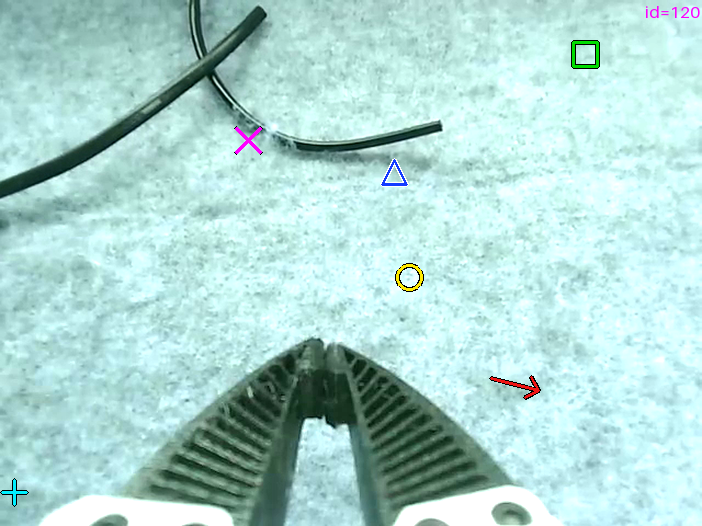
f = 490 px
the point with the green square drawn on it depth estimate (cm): 19.0
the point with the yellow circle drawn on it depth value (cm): 15.9
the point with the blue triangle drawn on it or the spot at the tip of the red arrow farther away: point with the blue triangle drawn on it
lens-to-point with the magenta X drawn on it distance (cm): 18.0
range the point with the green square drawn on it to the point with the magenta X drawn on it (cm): 13.2
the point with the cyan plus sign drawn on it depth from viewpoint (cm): 13.9
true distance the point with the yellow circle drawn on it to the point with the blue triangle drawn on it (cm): 3.9
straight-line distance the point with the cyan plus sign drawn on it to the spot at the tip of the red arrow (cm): 15.3
